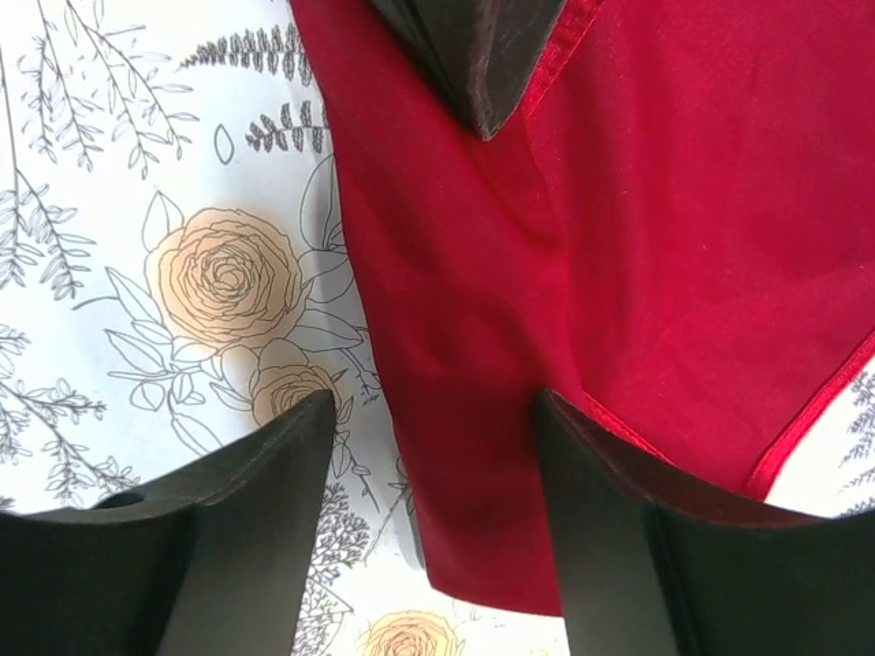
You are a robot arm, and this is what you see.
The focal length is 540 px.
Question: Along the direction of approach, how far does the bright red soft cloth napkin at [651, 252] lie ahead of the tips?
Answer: About 0.045 m

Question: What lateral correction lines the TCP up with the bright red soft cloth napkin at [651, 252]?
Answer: Right 0.067 m

